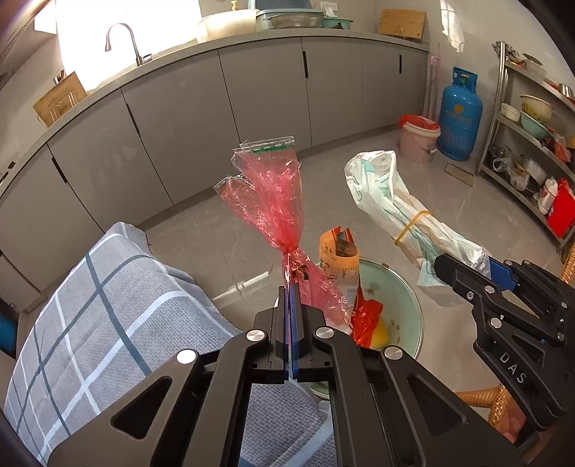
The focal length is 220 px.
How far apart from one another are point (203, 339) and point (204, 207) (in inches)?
40.13

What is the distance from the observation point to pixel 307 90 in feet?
3.14

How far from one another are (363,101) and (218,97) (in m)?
0.90

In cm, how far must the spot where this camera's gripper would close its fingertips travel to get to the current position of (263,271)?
70.0

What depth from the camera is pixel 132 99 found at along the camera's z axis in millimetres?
603

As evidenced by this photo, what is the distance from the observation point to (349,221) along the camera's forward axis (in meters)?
0.93

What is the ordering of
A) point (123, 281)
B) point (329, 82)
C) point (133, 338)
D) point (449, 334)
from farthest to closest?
point (329, 82), point (449, 334), point (123, 281), point (133, 338)

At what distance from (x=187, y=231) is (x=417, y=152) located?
53.52 inches

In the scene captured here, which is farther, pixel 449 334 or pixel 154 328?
pixel 449 334

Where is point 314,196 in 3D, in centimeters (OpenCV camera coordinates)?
(14.3, -19.1, 105.9)

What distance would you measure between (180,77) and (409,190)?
3.948 feet

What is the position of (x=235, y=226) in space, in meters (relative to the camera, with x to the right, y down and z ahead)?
(-0.226, -0.043, 0.990)

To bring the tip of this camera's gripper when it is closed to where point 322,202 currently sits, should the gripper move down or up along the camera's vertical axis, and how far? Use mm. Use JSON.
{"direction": "up", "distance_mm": 191}

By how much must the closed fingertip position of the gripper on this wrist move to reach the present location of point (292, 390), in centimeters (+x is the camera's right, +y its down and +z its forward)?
(0.7, 9.9, 2.8)

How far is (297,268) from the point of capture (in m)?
0.13

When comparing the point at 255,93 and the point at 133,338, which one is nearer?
the point at 133,338

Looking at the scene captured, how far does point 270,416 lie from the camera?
131 millimetres

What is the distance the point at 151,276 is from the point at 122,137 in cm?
82.0

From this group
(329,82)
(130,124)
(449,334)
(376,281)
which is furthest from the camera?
(329,82)

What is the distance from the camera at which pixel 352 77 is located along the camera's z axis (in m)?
1.00

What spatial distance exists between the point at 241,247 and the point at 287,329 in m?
0.84

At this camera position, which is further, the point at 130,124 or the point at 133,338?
the point at 130,124

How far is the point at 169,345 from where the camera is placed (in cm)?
17.9

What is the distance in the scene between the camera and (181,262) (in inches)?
35.08

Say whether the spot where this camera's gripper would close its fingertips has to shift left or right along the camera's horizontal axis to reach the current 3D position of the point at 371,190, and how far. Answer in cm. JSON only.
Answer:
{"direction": "right", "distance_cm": 6.2}

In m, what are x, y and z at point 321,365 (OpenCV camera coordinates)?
(0.013, 0.045, 0.067)

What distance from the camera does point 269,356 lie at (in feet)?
0.23
